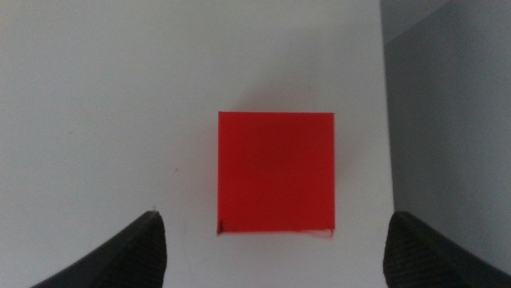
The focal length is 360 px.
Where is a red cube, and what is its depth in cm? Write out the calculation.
Pixel: (277, 171)
Opposite edges: (275, 232), (277, 112)
Apparent span = sqrt((277 - 275)**2 + (232 - 112)**2) = 120 px
Physical span ~ 5.1 cm
Depth = focal length * physical span / apparent span = 360 * 5.1 / 120 = 15.3 cm
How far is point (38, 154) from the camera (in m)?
0.193
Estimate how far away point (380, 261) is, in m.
0.207
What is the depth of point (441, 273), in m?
0.086
